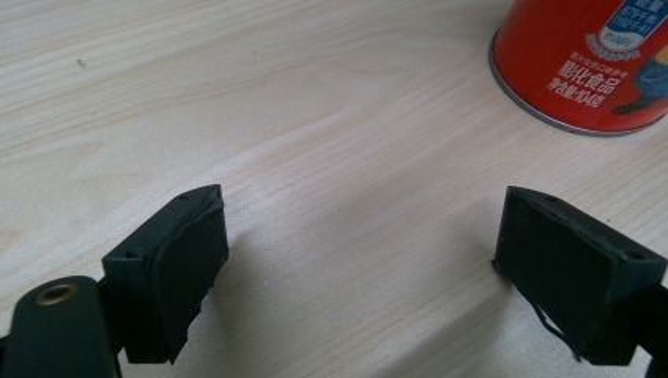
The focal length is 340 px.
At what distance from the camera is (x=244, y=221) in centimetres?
10.8

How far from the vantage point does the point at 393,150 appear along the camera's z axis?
0.120 meters

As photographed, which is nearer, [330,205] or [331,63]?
[330,205]

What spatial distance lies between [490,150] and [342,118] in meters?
0.054

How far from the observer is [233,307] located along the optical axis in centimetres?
9.5

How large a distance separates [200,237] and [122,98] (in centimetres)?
9.0

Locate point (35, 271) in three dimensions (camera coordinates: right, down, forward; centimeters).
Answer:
(-8.8, 2.4, 9.9)

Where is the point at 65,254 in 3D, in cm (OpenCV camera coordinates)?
(-8.1, 2.0, 10.2)

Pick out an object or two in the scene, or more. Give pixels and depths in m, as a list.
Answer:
- pale wood tabletop (260, 103): 0.130 m

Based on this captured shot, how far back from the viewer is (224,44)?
0.146 m

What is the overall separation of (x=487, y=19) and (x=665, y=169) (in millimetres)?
92

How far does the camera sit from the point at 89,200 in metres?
0.111

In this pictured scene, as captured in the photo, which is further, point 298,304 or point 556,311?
point 298,304

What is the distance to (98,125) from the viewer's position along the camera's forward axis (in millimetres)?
125

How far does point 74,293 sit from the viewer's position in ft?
0.184

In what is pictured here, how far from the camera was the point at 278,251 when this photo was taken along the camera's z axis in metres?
0.103

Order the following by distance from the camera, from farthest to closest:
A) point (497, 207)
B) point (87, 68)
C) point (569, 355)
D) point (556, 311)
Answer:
1. point (87, 68)
2. point (497, 207)
3. point (569, 355)
4. point (556, 311)

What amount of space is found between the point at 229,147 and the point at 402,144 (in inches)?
2.42
